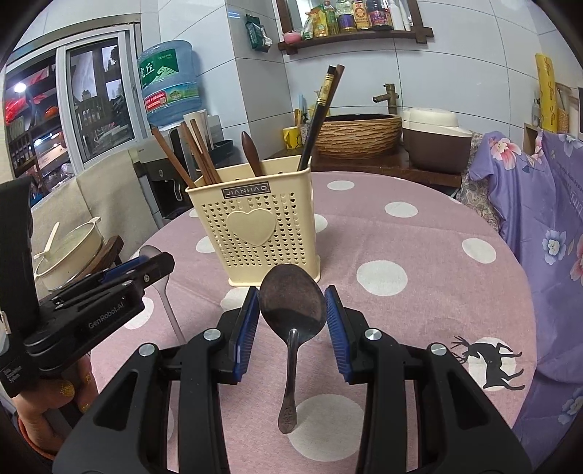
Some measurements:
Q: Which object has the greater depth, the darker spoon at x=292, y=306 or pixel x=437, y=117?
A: Pixel x=437, y=117.
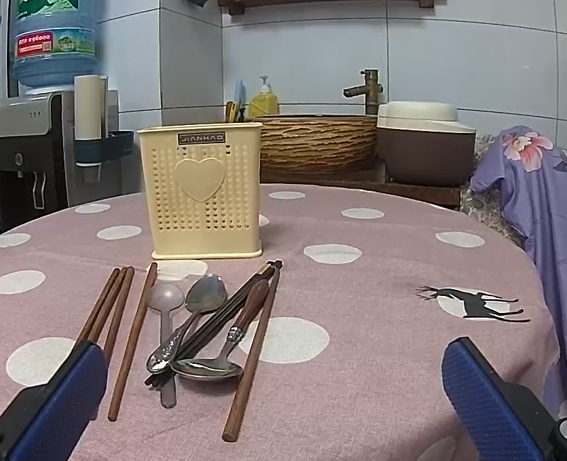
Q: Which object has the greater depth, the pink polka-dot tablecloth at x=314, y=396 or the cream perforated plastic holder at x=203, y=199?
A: The cream perforated plastic holder.
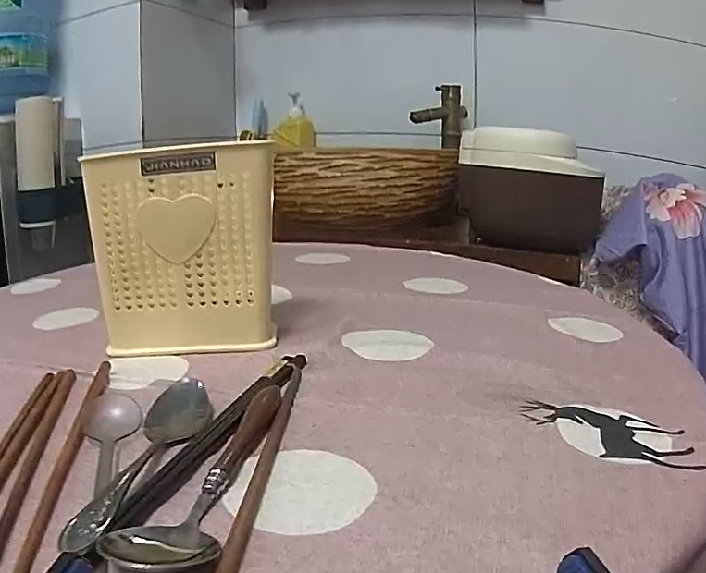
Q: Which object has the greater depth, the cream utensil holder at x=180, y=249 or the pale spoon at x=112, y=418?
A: The cream utensil holder.
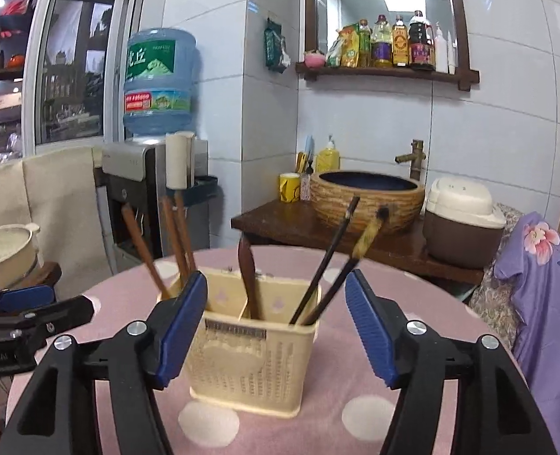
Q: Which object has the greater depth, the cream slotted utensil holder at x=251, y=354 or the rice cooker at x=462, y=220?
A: The rice cooker.
